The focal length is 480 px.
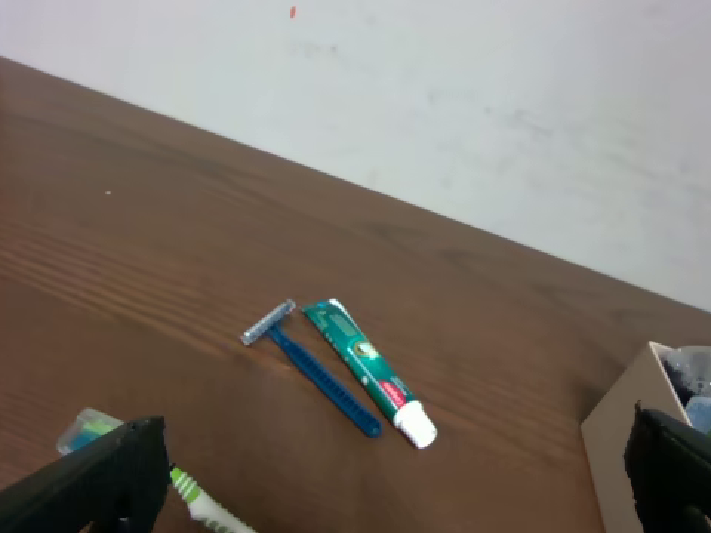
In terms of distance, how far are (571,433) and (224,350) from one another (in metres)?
0.263

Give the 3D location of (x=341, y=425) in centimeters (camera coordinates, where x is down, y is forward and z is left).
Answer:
(10.1, 30.5, 0.9)

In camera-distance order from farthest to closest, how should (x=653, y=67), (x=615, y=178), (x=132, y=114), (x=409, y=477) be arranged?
(x=132, y=114)
(x=615, y=178)
(x=653, y=67)
(x=409, y=477)

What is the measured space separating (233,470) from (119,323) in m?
0.132

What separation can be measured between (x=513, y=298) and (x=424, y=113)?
0.240 m

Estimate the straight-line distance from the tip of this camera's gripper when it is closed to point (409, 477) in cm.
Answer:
21.4

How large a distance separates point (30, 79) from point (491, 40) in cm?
54.7

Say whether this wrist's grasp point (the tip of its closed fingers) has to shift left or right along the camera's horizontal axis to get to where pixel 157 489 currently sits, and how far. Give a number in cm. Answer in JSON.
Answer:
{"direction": "left", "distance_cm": 4.3}

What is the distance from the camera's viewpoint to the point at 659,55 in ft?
1.593

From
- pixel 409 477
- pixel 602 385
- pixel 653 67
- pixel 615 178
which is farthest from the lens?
pixel 615 178

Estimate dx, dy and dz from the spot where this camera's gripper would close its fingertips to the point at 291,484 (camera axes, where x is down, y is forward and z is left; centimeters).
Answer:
(8.5, 16.8, 4.1)

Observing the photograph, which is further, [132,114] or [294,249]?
[132,114]

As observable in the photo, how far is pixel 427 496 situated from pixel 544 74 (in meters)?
0.454

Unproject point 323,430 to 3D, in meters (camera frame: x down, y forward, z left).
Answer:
(0.101, 0.298, 0.019)

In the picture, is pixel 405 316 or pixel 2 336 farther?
pixel 405 316

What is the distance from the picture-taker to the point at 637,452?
0.077 m

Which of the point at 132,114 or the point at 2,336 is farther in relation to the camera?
the point at 132,114

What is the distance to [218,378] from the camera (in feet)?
1.018

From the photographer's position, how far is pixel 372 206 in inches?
22.92

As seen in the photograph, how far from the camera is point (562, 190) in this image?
577 millimetres

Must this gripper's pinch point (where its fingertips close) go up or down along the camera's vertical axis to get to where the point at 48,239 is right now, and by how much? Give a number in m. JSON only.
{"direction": "up", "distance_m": 0.055}

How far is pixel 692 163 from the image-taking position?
531 millimetres

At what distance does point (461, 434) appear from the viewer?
325 mm

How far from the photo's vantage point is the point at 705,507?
0.199 feet

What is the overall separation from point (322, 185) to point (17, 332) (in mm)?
359

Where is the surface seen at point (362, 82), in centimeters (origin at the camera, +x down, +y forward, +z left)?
(-21.5, 56.2, -0.8)

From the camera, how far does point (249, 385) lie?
12.30 inches
